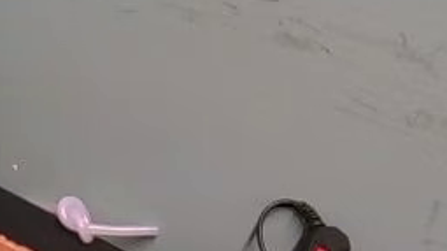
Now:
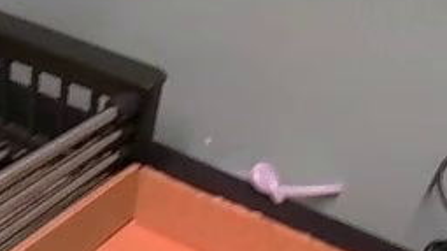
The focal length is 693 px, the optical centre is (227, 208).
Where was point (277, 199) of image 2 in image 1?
[86, 238]
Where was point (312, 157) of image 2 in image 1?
[128, 194]
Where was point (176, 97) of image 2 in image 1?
out of view
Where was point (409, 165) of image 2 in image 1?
[230, 211]
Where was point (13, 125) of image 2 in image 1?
out of view
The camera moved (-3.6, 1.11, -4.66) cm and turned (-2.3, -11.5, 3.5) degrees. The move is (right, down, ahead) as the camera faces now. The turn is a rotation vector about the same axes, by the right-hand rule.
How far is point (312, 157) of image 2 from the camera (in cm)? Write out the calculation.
Match in image 1: (128, 194)
Lens distortion: small
Corrected for the turn = (128, 194) rotated by (2.3, 11.5, -3.5) degrees = (266, 168)
Disparity in x = 266 - 312 = -46 px
Pixels from centre = 266 - 227 = 39 px
Depth = (focal length * move right - pixels from centre * move ahead) / disparity = (693 * (-3.6) - 39 * (-4.66)) / (-46) = (-2494.8 - (-181.74)) / (-46) = -2313.06 / (-46) = 50.3 cm
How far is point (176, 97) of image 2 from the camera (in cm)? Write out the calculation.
Match in image 1: out of view, so can't triangulate
Depth by eye ≈ 52.7 cm
